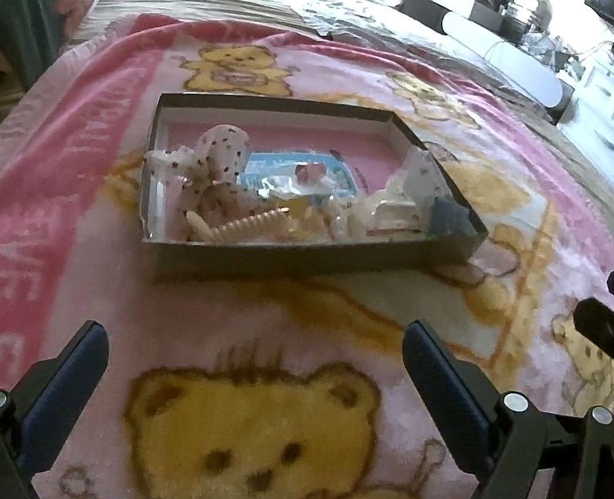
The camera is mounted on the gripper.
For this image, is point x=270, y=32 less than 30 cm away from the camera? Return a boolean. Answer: false
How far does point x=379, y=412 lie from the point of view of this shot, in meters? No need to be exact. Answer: About 0.21 m.
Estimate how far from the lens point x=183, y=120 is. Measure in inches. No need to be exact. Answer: Roughly 15 in.
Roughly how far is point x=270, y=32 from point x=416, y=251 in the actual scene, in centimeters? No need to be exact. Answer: approx 60 cm
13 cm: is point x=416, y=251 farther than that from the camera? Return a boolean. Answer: true
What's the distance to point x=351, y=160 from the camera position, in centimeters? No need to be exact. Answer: Approximately 41 cm.
